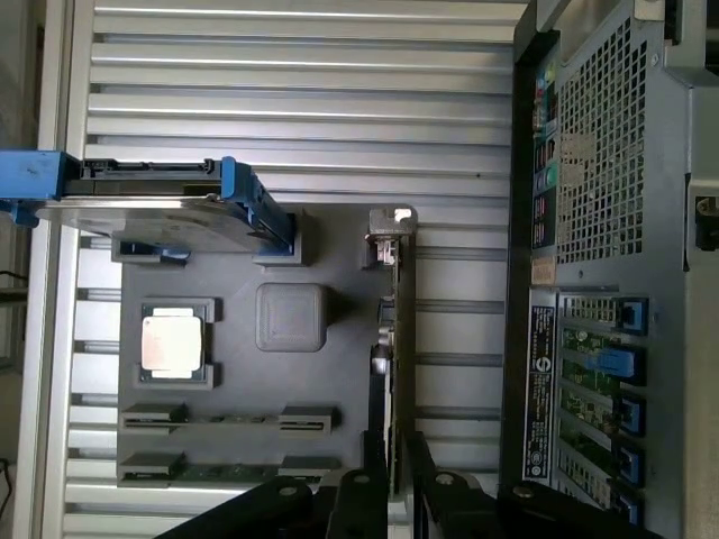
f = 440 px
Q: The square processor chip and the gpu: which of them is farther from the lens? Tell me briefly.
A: The square processor chip is deeper.
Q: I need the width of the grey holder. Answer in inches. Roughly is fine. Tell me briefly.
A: Approximately 1 inch.
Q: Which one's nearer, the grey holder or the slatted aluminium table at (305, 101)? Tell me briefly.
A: Looks like the grey holder.
